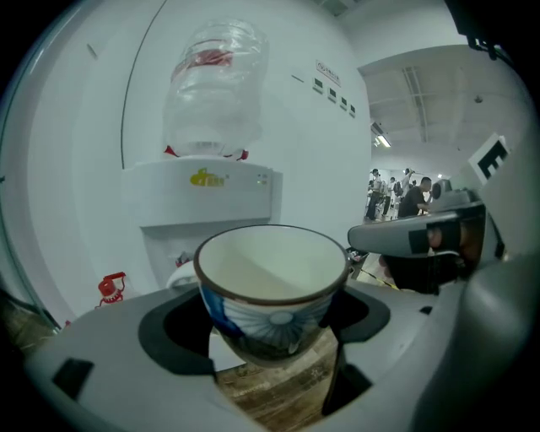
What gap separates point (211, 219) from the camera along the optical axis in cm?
20.5

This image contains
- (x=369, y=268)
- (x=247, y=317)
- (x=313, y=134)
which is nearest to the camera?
(x=247, y=317)

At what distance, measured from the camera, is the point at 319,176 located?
27.35 inches

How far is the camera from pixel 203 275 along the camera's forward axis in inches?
2.81

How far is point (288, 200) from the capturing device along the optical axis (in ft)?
2.047

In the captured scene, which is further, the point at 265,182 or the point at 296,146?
the point at 296,146

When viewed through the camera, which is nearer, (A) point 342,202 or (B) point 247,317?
(B) point 247,317

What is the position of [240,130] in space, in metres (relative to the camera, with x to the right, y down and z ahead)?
(-0.065, -0.186, 0.241)

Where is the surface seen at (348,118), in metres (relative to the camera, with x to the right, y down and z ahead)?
(0.594, -0.739, 0.729)

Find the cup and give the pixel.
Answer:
(272, 288)

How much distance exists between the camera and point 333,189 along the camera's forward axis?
30.92 inches

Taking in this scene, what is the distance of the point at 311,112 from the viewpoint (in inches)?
22.41

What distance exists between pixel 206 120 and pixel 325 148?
2.259 ft

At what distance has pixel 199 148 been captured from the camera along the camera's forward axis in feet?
0.758

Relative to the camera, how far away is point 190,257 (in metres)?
0.229

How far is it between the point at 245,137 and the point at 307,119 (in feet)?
1.717

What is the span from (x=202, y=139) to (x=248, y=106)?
127 mm

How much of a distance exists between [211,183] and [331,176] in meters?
0.763
